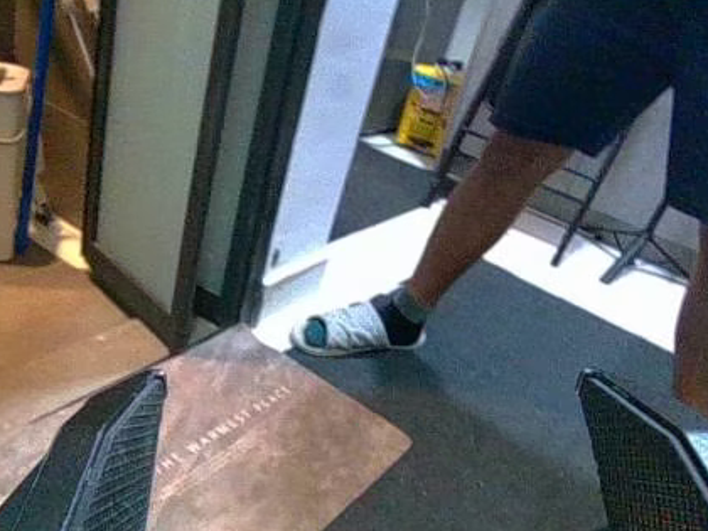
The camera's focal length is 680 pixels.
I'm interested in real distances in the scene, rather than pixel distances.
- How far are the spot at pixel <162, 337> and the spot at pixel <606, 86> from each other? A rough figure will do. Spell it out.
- Thirty inches
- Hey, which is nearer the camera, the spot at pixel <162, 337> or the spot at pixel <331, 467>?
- The spot at pixel <331, 467>
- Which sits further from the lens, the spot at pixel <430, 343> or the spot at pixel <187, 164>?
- The spot at pixel <430, 343>
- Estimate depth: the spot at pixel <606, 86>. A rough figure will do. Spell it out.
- Thirty-seven inches
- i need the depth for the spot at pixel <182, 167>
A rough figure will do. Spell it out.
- Forty inches
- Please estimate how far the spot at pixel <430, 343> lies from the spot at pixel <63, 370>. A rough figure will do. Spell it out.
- Twenty-six inches
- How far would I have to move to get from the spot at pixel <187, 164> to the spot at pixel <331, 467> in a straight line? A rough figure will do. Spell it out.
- Nineteen inches
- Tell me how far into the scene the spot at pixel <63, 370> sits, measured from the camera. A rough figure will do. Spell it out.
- Thirty-nine inches
